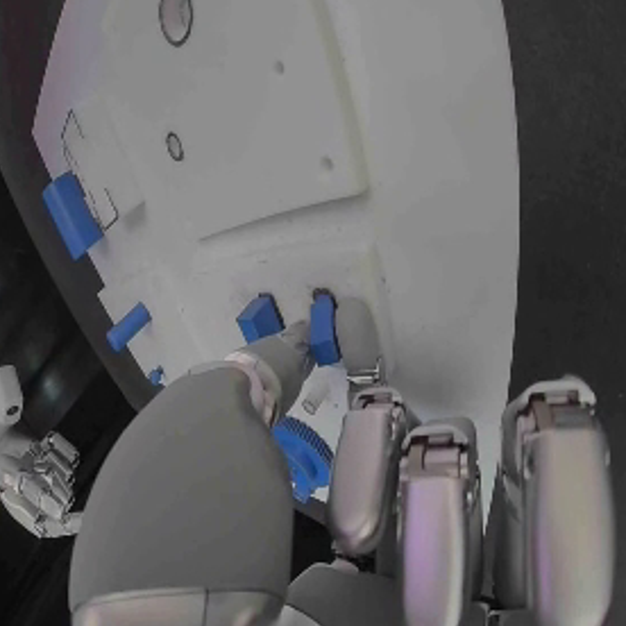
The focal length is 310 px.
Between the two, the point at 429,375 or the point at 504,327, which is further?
the point at 429,375

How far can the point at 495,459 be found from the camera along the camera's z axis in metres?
0.129

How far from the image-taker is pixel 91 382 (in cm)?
93.4

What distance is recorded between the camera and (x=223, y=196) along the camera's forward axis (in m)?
0.137

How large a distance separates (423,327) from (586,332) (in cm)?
6.5

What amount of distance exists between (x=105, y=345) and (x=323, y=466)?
1.432 feet

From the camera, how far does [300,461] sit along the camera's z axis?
0.206 metres

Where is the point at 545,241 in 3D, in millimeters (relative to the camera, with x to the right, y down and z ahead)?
(74, -22, 84)

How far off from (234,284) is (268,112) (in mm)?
78

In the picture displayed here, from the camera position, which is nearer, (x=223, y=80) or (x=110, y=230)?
(x=223, y=80)

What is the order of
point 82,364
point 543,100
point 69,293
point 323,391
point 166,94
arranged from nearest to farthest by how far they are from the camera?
point 543,100 < point 166,94 < point 323,391 < point 69,293 < point 82,364

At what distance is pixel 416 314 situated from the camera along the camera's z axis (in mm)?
121

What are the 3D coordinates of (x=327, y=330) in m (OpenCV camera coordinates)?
(0.006, 0.005, 0.120)

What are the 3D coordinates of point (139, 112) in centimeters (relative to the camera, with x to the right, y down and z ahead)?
(-9.2, -9.1, 14.4)

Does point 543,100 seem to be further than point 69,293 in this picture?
No

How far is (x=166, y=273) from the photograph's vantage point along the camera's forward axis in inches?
8.51

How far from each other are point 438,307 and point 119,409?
4.011 ft

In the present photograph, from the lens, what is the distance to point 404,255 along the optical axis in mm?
112

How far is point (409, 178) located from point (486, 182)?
0.025 meters

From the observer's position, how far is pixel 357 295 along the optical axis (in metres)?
0.124

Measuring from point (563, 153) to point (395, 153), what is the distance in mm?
52

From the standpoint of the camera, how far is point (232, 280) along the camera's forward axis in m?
0.163

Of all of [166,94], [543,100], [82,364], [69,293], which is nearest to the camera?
[543,100]
